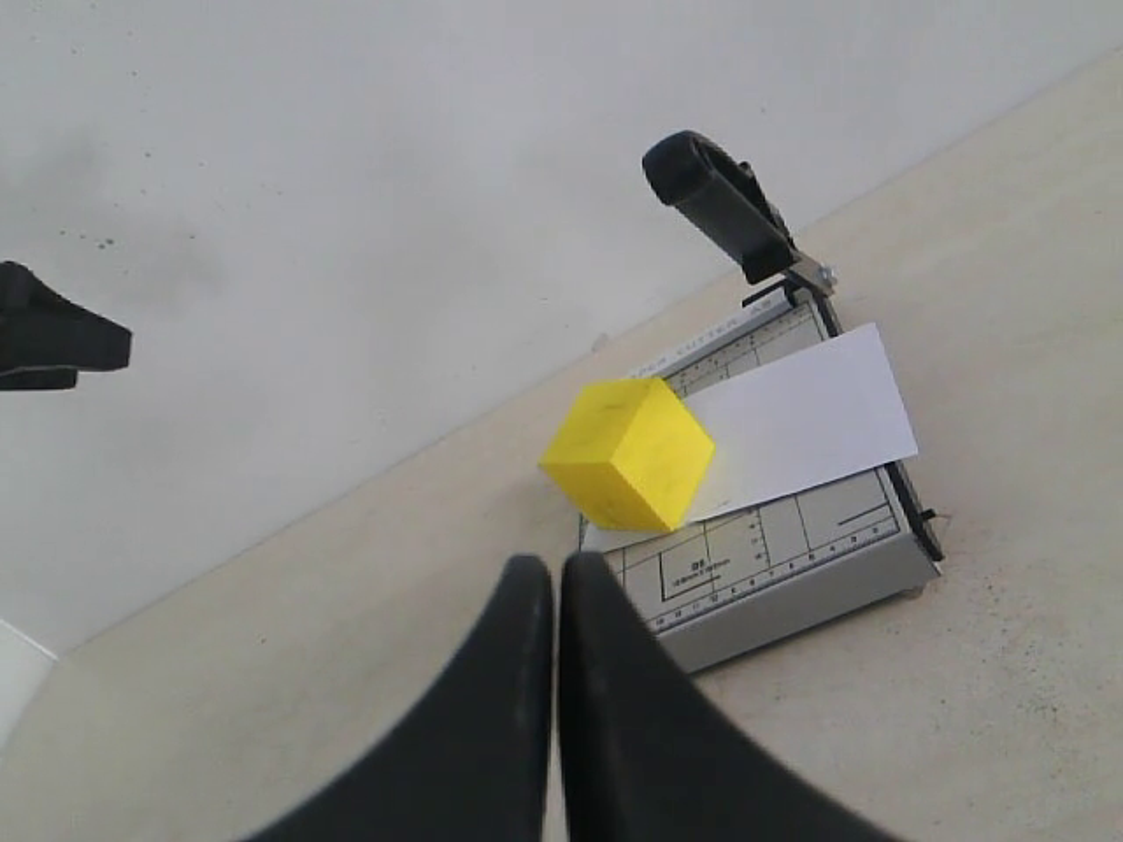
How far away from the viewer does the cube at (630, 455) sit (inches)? 17.4 in
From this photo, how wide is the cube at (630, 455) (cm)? 8.3 cm
